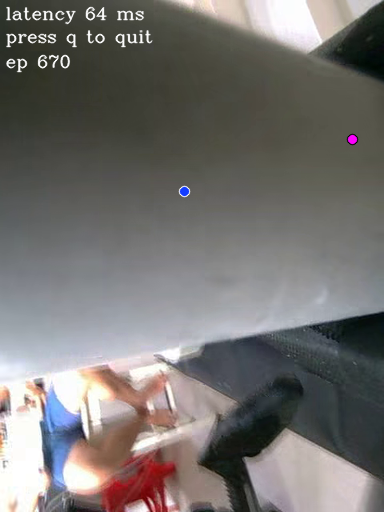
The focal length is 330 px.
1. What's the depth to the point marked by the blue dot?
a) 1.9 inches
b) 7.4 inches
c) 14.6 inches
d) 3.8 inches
a
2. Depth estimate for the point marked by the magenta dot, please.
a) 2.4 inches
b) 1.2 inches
a
